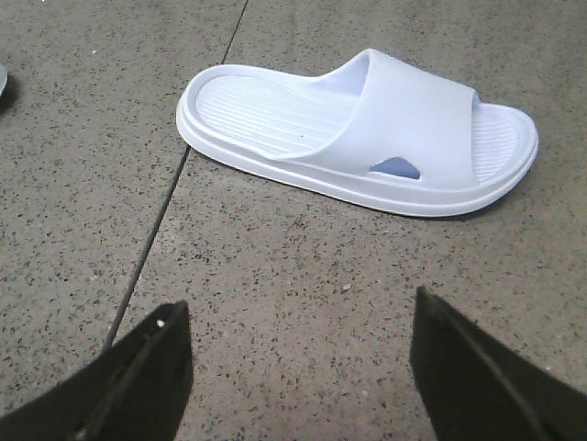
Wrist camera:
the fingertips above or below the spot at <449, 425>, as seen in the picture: above
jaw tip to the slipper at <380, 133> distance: 180 mm
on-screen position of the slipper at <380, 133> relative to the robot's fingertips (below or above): above
